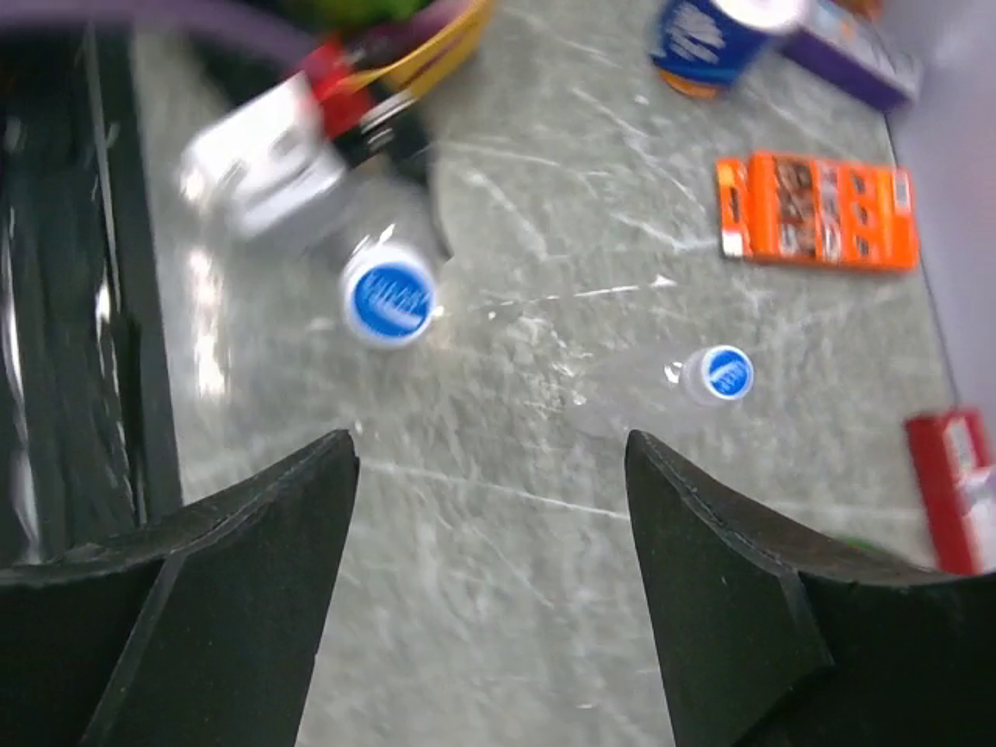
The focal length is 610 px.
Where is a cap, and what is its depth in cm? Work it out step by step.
Location: (385, 284)
Endpoints: (341, 294), (434, 294)
Span in the image = 434 - 341 = 93 px
True span ≈ 2.9 cm
Distance = focal length × true span / span in the image = 610 × 2.9 / 93 = 19.0 cm
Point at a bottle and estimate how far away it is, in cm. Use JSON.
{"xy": [659, 392], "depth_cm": 54.2}
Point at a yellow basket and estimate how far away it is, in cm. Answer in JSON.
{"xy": [420, 70], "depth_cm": 45.4}
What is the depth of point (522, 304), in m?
0.53
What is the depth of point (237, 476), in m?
0.46
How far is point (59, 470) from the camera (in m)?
0.43
